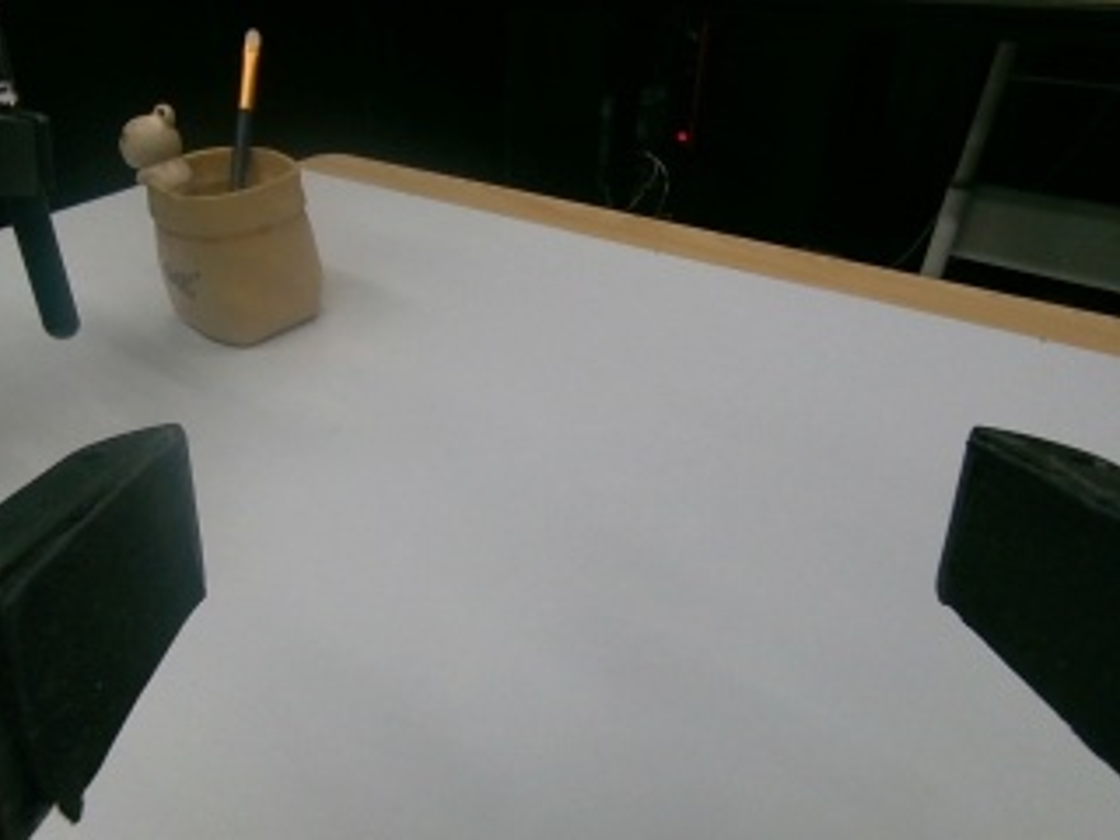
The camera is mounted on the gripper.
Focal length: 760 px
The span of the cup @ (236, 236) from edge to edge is 0.070 m.
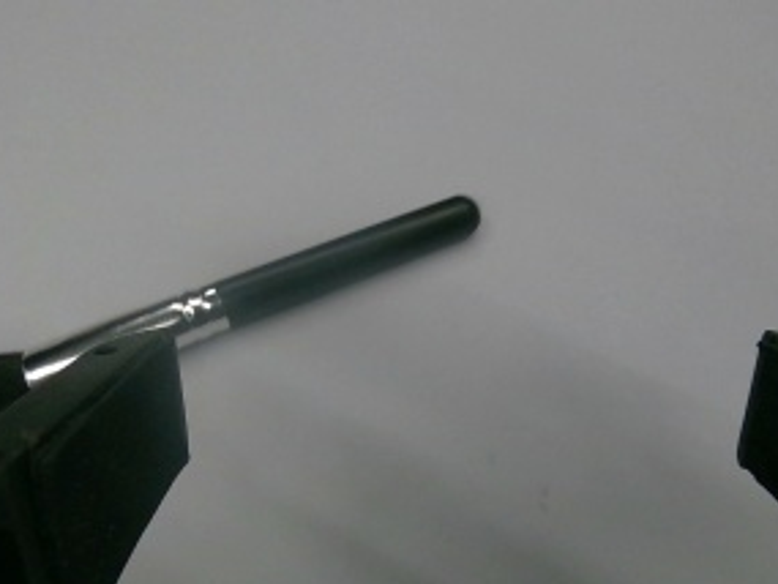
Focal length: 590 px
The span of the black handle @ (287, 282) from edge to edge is 0.011 m.
